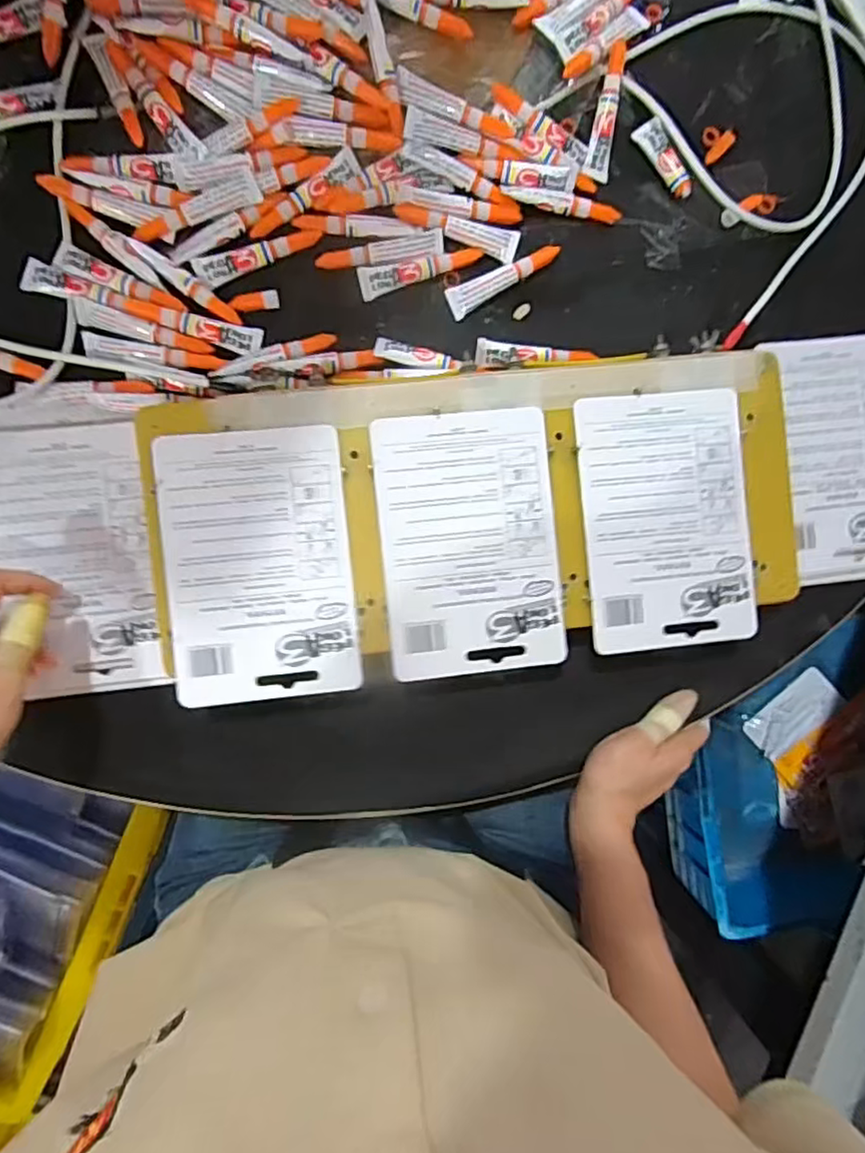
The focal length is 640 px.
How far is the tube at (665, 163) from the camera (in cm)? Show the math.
Endpoints: (641, 125), (691, 193)
Real size ≈ 5.9 cm
Apparent size = sqrt((691 - 641)^2 + (193 - 125)^2) = 84 px
Distance from the camera = focal length * real size / apparent size = 640 * 5.9 / 84 = 45.0 cm
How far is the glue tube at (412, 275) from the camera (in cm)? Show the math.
Endpoints: (357, 279), (484, 255)
Real size ≈ 8.6 cm
Apparent size = sqrt((484 - 357)^2 + (279 - 255)^2) = 129 px
Distance from the camera = focal length * real size / apparent size = 640 * 8.6 / 129 = 42.7 cm
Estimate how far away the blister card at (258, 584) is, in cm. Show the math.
Endpoints: (243, 430), (271, 700)
Real size ≈ 16.6 cm
Apparent size = sqrt((271 - 243)^2 + (700 - 430)^2) = 271 px
Distance from the camera = focal length * real size / apparent size = 640 * 16.6 / 271 = 39.2 cm
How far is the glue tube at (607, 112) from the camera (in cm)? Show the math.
Endpoints: (615, 42), (593, 180)
Real size ≈ 9.5 cm
Apparent size = sqrt((615 - 593)^2 + (180 - 42)^2) = 140 px
Distance from the camera = focal length * real size / apparent size = 640 * 9.5 / 140 = 43.4 cm
